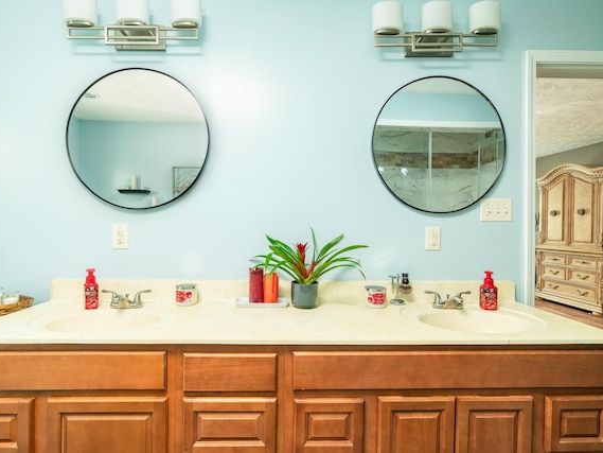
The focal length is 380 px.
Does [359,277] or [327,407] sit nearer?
[327,407]

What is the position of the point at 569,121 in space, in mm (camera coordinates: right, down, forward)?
(3088, -1211, 4487)

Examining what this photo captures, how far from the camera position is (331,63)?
5.84 ft

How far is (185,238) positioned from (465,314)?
1.29 meters

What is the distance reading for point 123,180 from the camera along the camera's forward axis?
67.8 inches

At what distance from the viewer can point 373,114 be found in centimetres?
180

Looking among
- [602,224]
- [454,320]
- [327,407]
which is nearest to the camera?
[327,407]

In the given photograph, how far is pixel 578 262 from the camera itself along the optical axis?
4.72 m

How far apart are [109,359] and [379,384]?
2.89 ft

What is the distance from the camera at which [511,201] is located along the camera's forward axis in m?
1.83

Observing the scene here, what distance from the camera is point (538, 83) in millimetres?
3282

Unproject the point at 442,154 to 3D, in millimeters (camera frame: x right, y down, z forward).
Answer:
(659, -338, 1804)

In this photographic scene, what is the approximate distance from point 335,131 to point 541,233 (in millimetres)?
4727

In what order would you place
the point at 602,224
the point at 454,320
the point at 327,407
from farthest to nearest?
the point at 602,224
the point at 454,320
the point at 327,407

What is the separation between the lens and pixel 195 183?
1.75m

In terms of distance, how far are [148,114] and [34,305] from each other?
3.37ft

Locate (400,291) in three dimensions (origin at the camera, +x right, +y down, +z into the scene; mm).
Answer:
(449, 296, 1755)

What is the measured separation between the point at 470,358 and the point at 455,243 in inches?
27.2

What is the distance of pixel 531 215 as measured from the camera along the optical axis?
71.7 inches

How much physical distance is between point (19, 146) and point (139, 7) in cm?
84

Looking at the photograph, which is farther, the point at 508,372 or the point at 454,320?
the point at 454,320

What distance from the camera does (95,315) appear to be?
155 cm

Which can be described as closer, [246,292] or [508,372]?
[508,372]
